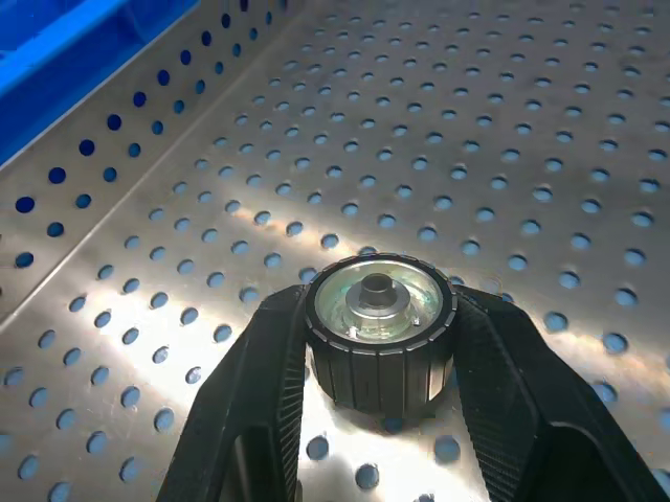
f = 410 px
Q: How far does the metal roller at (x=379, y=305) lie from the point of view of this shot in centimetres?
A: ~9.3 cm.
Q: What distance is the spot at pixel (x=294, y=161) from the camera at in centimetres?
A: ~18.6 cm.
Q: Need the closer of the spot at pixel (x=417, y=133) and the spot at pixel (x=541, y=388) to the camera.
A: The spot at pixel (x=541, y=388).
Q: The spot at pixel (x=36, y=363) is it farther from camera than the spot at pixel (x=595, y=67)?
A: No.
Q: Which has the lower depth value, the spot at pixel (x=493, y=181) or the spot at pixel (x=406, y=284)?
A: The spot at pixel (x=406, y=284).
